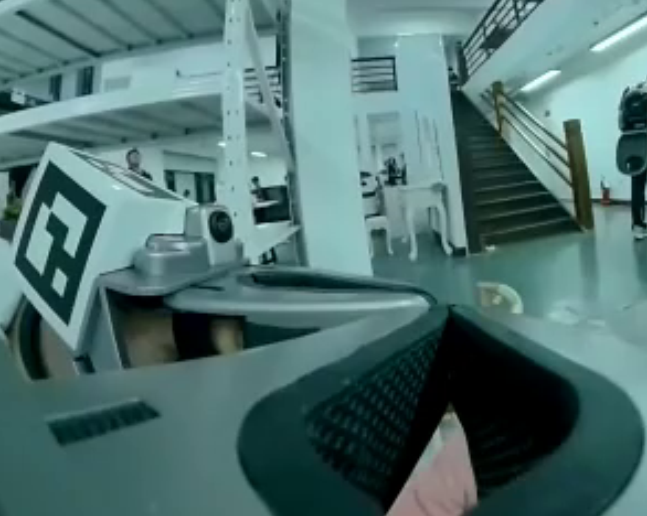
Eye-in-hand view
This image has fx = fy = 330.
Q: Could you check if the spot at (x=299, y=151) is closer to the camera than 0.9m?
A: nope
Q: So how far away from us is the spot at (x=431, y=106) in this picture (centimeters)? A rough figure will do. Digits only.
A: 318
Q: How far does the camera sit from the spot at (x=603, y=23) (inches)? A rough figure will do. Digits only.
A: 94
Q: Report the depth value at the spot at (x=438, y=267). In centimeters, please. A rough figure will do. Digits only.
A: 308
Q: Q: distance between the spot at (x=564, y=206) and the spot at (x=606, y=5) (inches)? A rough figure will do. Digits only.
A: 100
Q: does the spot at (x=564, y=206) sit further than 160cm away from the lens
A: yep
